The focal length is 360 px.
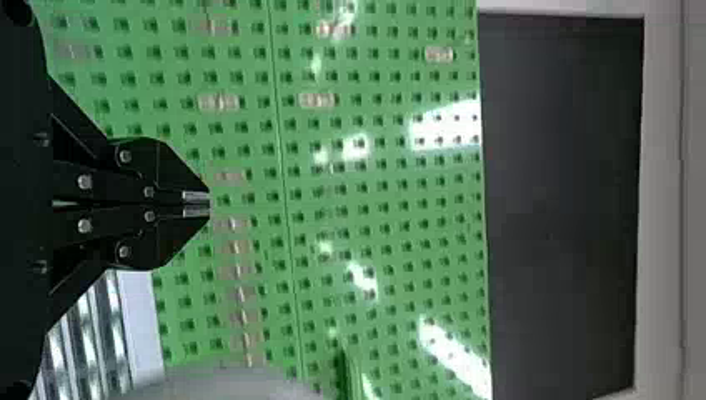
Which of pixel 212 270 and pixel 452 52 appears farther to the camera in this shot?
pixel 452 52

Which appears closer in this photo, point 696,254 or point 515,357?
point 515,357

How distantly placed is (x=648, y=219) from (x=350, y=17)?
1.172 metres

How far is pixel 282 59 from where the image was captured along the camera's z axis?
74.9 centimetres

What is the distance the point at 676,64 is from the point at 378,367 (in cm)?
136.2

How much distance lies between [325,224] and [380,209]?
13.3 cm

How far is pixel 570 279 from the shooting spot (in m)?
1.088

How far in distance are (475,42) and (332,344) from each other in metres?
0.792

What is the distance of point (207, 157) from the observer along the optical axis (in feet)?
2.371

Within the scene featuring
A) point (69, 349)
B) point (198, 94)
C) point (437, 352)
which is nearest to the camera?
point (69, 349)

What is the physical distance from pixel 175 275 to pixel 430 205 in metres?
0.581

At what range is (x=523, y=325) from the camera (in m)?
1.058

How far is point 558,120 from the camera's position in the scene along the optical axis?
1.020 meters

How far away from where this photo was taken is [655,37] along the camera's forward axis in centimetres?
114.5

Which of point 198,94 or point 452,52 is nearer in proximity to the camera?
point 198,94

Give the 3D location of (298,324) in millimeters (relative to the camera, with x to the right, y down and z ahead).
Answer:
(-119, 271, 799)

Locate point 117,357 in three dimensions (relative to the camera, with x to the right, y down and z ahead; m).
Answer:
(-0.371, 0.245, 0.563)

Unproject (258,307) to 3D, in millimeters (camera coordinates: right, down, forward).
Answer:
(-201, 226, 772)

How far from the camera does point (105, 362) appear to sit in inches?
22.20

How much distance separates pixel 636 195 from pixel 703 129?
1.044 feet

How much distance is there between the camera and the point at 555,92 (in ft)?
3.308

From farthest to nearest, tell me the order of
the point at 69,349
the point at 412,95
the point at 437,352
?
the point at 437,352 → the point at 412,95 → the point at 69,349

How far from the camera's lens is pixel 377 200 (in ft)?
2.717
